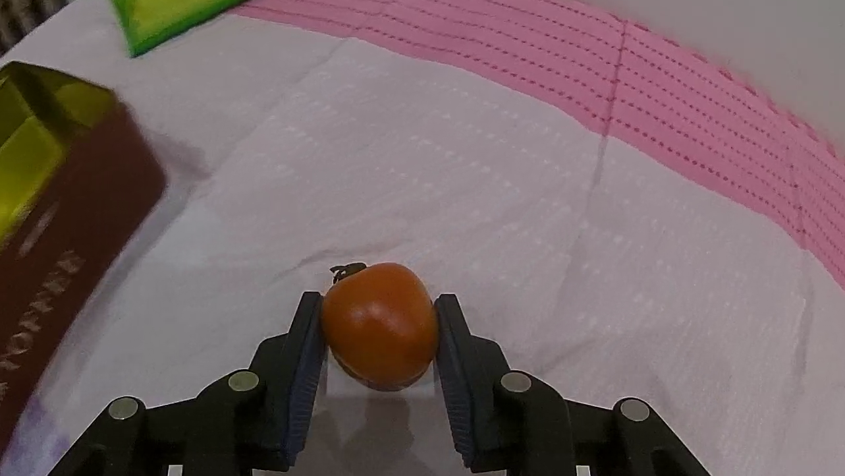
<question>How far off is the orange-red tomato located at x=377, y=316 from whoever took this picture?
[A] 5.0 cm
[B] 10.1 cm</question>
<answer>[B]</answer>
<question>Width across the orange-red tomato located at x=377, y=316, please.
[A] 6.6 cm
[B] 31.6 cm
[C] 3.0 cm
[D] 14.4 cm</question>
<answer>[C]</answer>
